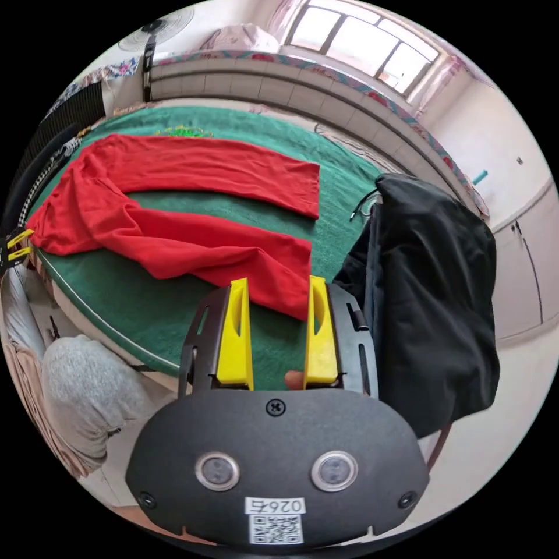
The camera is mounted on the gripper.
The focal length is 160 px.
How far is pixel (264, 335) away from pixel (168, 156) (millimeters)? Tell me briefly.
Roughly 492 millimeters in a straight line.
Pixel (168, 156) is less than 180 millimeters from camera, true? Return a boolean.
False
Is distance camera to pixel (187, 319) smaller than 500 millimeters? Return a boolean.
True
Does pixel (264, 335) lie farther from the camera than pixel (286, 199)? Return a boolean.
False
How far does the camera sit from pixel (427, 260) (millimeters)? Tell me briefly.
Estimated at 178 millimeters.
